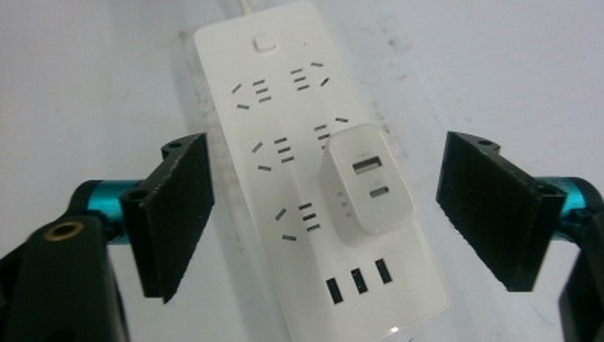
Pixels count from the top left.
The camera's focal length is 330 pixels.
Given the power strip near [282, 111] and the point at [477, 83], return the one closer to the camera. The closer one is the power strip near [282, 111].
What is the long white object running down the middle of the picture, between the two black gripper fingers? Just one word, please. Powerstrip
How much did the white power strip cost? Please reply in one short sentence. I can't tell its price from the photo.
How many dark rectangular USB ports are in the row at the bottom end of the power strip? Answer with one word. Three
